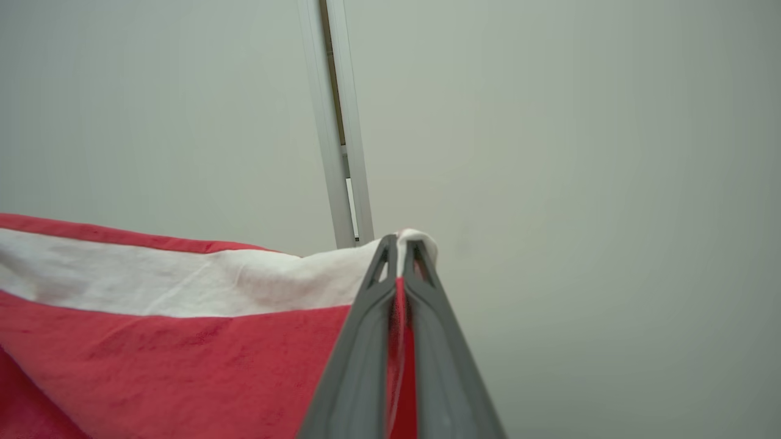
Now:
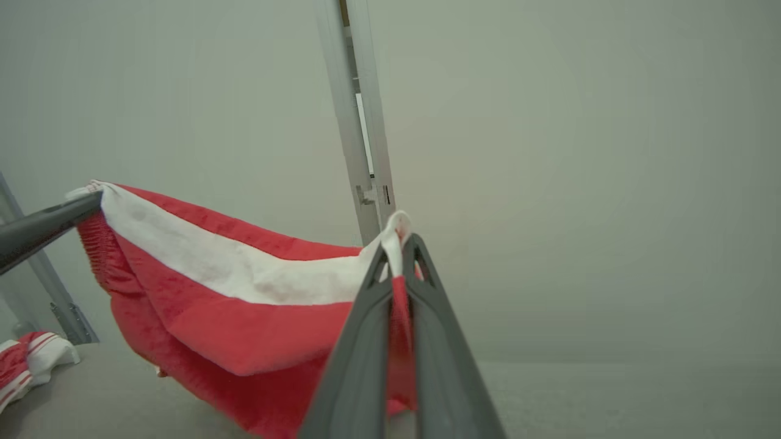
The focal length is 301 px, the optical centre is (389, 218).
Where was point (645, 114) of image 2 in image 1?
[580, 226]
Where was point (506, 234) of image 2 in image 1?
[476, 323]
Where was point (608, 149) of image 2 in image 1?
[554, 253]
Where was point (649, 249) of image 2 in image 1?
[600, 337]
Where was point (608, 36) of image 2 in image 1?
[545, 168]
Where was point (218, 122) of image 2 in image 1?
[223, 219]
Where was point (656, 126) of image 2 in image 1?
[590, 235]
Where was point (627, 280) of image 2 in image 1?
[585, 365]
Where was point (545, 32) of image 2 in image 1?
[496, 163]
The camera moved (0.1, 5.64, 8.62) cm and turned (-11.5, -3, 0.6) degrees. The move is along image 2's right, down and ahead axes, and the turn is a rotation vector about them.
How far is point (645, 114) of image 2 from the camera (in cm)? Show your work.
Same point in image 1: (580, 226)
Lens distortion: too large to triangulate
Depth by eye ≈ 42.1 cm
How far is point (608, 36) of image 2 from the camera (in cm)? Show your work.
Same point in image 1: (545, 168)
Lens distortion: too large to triangulate
Depth by eye ≈ 39.8 cm
